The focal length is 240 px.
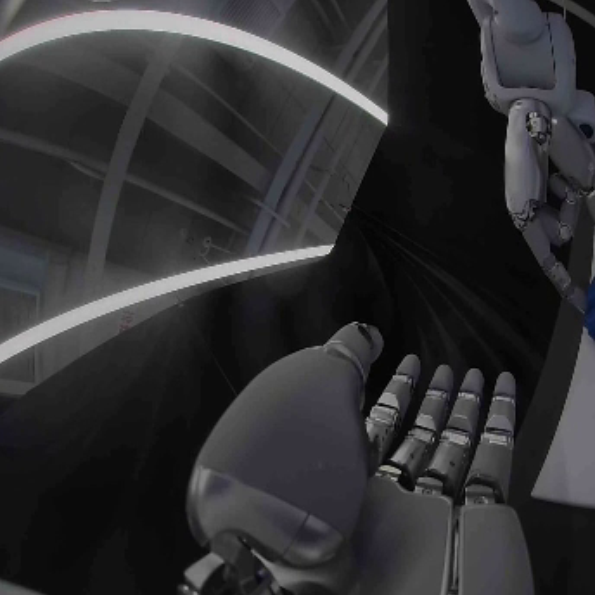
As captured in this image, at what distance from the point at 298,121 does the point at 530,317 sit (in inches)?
108.33

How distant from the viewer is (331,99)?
265.3 cm

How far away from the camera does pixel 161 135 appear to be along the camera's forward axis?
1672 millimetres

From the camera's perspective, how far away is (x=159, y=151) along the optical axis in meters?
1.736

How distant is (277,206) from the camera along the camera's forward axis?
2885 mm

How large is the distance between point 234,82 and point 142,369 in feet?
7.172

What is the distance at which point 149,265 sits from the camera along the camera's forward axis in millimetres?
2287

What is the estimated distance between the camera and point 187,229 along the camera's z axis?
95.48 inches

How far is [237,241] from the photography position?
2794 millimetres

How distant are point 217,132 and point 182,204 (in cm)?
65.7

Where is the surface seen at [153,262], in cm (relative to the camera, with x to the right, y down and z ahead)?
(-153.4, -33.1, 229.8)

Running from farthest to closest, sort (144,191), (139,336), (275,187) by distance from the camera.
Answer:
(275,187), (144,191), (139,336)

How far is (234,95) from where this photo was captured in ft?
6.482

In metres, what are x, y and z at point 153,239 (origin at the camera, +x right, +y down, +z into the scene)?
(-1.464, -0.495, 2.181)

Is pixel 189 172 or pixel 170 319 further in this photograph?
pixel 189 172

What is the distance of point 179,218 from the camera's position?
229.3 cm

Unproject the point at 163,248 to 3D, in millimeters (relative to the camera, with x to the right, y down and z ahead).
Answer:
(-1420, -441, 2322)

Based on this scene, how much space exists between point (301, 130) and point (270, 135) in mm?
426

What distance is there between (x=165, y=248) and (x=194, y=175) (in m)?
0.682

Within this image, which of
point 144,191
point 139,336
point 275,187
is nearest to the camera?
point 139,336

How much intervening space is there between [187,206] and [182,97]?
2.832 ft

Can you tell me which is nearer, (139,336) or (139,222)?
(139,336)
